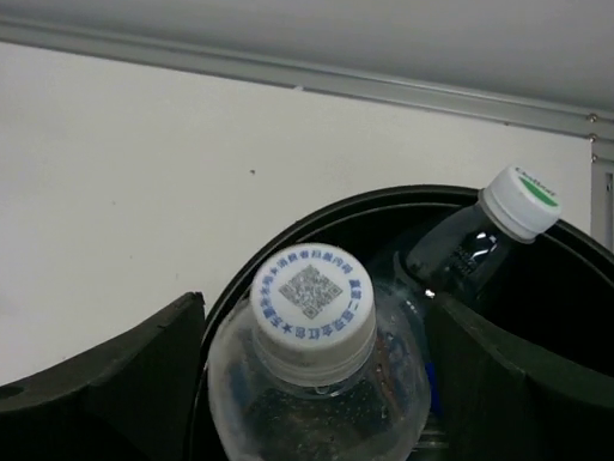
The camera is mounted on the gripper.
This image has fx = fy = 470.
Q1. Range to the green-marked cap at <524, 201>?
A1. 19.3 cm.

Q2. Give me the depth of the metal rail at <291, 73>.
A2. 61.8 cm.

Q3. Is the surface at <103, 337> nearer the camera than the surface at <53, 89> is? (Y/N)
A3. Y.

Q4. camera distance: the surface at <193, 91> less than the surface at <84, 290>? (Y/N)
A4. N.

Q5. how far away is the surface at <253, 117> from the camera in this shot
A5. 58.3 cm.

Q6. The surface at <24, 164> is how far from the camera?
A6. 57.4 cm.

